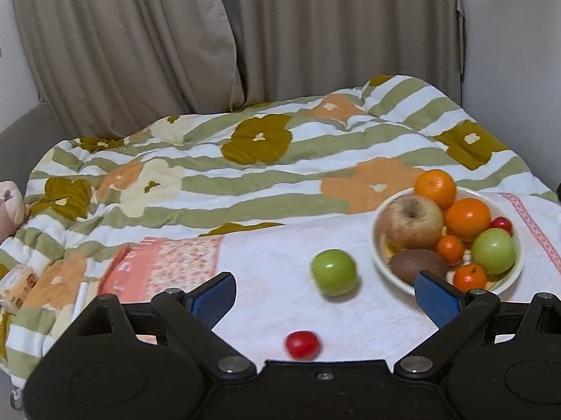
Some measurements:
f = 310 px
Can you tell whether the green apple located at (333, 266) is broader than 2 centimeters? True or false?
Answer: true
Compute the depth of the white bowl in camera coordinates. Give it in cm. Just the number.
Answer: 37.6
